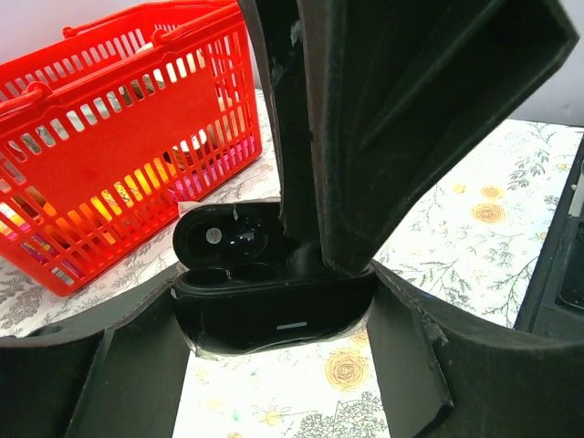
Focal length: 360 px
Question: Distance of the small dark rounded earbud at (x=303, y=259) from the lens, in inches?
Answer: About 4.6 inches

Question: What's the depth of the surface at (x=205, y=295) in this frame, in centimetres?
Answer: About 10.0 centimetres

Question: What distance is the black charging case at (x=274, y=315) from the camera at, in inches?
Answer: About 4.2 inches

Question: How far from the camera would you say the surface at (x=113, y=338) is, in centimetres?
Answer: About 7.3 centimetres

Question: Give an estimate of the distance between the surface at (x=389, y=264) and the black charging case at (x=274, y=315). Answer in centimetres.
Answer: About 32.4 centimetres

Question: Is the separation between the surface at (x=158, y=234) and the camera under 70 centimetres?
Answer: Yes

